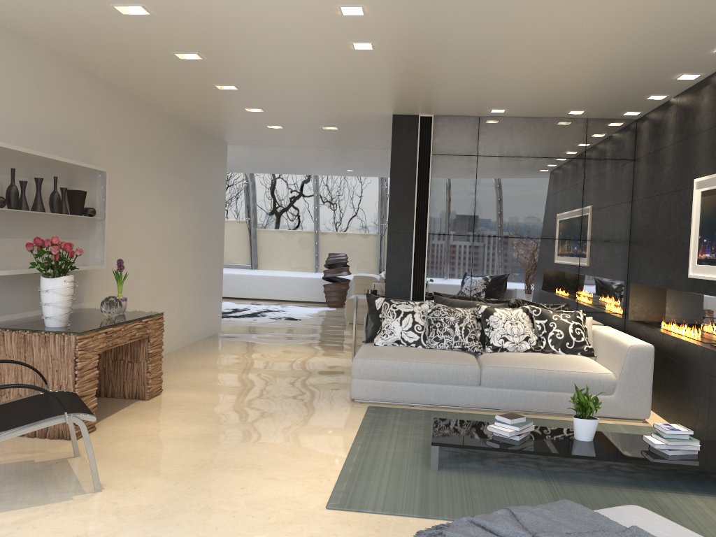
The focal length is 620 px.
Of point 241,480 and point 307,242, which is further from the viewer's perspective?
point 307,242

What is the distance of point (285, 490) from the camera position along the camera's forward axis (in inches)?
141

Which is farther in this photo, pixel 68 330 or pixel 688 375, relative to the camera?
pixel 688 375

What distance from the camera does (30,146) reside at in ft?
15.9

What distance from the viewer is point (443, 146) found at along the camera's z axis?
6832 millimetres

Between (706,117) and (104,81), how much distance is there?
531 centimetres

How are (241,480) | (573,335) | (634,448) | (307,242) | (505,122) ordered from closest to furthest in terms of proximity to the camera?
(241,480)
(634,448)
(573,335)
(505,122)
(307,242)

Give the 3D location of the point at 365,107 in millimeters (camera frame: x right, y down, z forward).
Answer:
(78, -1715, 6596)

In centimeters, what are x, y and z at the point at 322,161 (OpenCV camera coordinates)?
(-63, -191, 1112)

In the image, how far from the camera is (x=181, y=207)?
789 centimetres

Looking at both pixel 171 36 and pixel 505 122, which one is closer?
pixel 171 36

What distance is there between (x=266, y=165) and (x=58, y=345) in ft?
26.6

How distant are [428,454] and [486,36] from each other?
2.90m

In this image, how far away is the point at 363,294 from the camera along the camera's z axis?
7110 millimetres

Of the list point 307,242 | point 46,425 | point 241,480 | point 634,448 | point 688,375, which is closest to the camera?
point 46,425

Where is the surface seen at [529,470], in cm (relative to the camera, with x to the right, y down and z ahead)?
(112, 132, 404)

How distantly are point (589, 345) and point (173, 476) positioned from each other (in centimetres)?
417

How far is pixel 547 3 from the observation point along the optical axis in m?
3.66

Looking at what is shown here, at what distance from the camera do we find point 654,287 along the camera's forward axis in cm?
655

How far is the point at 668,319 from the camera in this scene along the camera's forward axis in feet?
19.7

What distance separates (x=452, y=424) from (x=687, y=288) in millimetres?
2392

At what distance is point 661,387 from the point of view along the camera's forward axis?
5.60 meters

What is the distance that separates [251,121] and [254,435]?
436 centimetres
